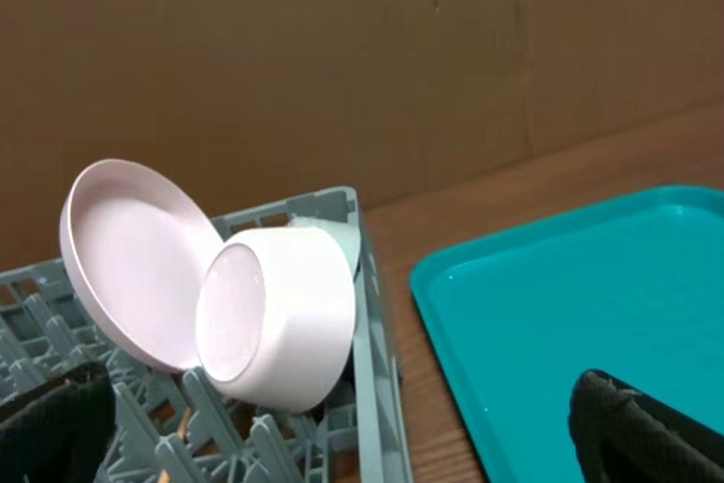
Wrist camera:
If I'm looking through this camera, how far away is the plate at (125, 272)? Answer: 363 mm
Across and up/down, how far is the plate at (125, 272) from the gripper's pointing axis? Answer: 168 mm to the left, 123 mm down
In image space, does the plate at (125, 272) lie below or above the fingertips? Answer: above
